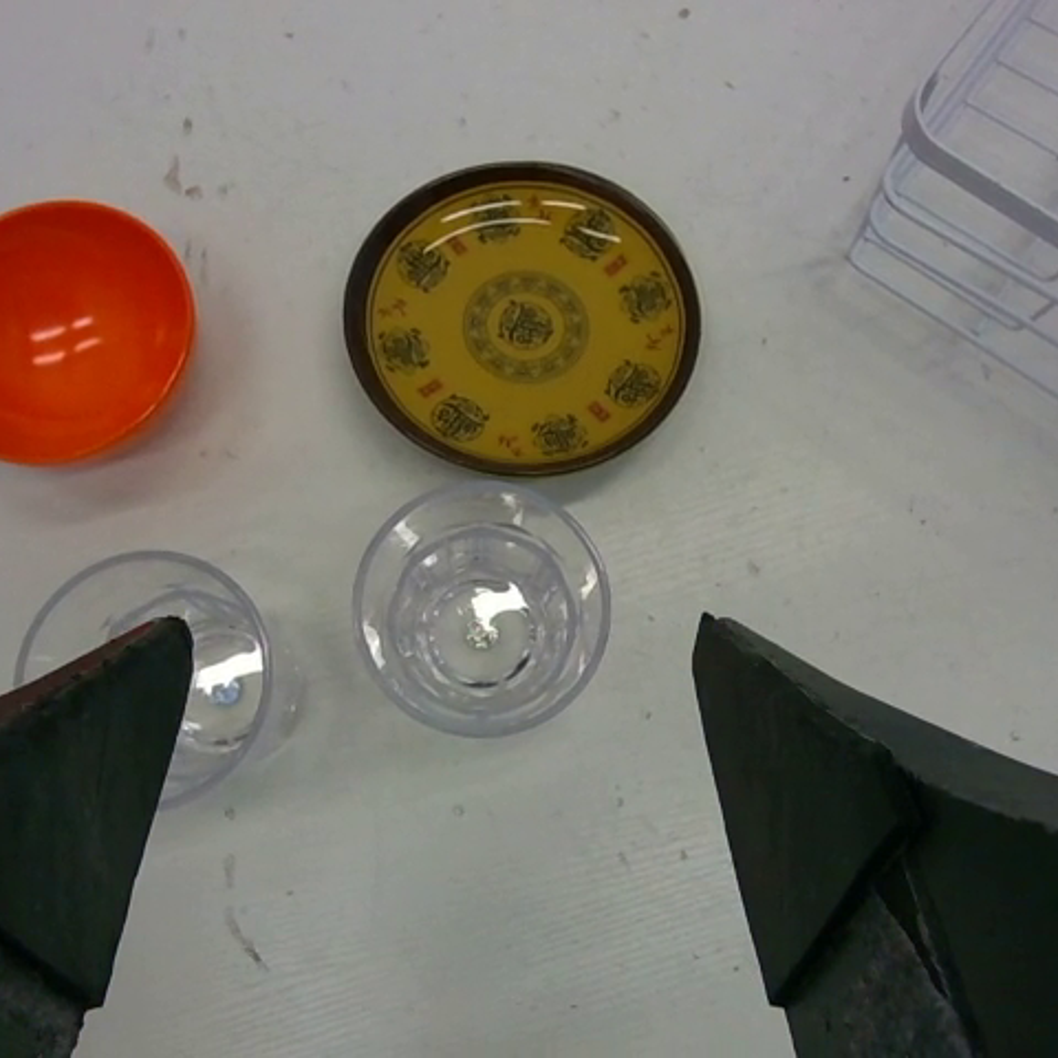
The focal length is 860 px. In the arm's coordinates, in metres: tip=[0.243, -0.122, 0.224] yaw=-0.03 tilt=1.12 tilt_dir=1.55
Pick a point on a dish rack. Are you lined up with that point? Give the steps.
Dish rack: pixel (1019, 219)
Going straight down, the gripper lands at: (464, 738)
Offset right in the picture: about 0.187 m
Offset up in the picture: about 0.164 m
Picture right, in the arm's axes = (cos(yaw), sin(yaw)) = (cos(-0.03), sin(-0.03)) = (1.000, -0.030)
Picture up, in the arm's axes = (-sin(yaw), cos(yaw)) = (0.030, 1.000)
Move = offset right * picture right + offset up * picture up = 0.187 * (1.000, -0.030) + 0.164 * (0.030, 1.000) = (0.192, 0.158) m
Goal = tip + move = (0.243, -0.122) + (0.192, 0.158) = (0.435, 0.036) m
Distance to move = sqrt(0.192^2 + 0.158^2) = 0.249 m
Lined up (within 0.02 m)? 0.249 >= 0.02, so no
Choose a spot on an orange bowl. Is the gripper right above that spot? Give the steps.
Orange bowl: pixel (54, 320)
Going straight down, the gripper lands at: (464, 738)
Offset right in the picture: about -0.175 m
Offset up in the picture: about 0.171 m
Picture right, in the arm's axes = (cos(yaw), sin(yaw)) = (cos(-0.03), sin(-0.03)) = (1.000, -0.030)
Picture up, in the arm's axes = (-sin(yaw), cos(yaw)) = (0.030, 1.000)
Move = offset right * picture right + offset up * picture up = -0.175 * (1.000, -0.030) + 0.171 * (0.030, 1.000) = (-0.170, 0.176) m
Goal = tip + move = (0.243, -0.122) + (-0.170, 0.176) = (0.073, 0.054) m
Distance to move = sqrt((-0.170)^2 + 0.176^2) = 0.245 m
Lined up (within 0.02 m)? 0.245 >= 0.02, so no
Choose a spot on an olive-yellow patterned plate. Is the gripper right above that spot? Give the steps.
Olive-yellow patterned plate: pixel (523, 307)
Going straight down, the gripper lands at: (464, 738)
Offset right in the picture: about 0.025 m
Offset up in the picture: about 0.185 m
Picture right, in the arm's axes = (cos(yaw), sin(yaw)) = (cos(-0.03), sin(-0.03)) = (1.000, -0.030)
Picture up, in the arm's axes = (-sin(yaw), cos(yaw)) = (0.030, 1.000)
Move = offset right * picture right + offset up * picture up = 0.025 * (1.000, -0.030) + 0.185 * (0.030, 1.000) = (0.031, 0.184) m
Goal = tip + move = (0.243, -0.122) + (0.031, 0.184) = (0.274, 0.062) m
Distance to move = sqrt(0.031^2 + 0.184^2) = 0.187 m
Lined up (within 0.02 m)? 0.187 >= 0.02, so no
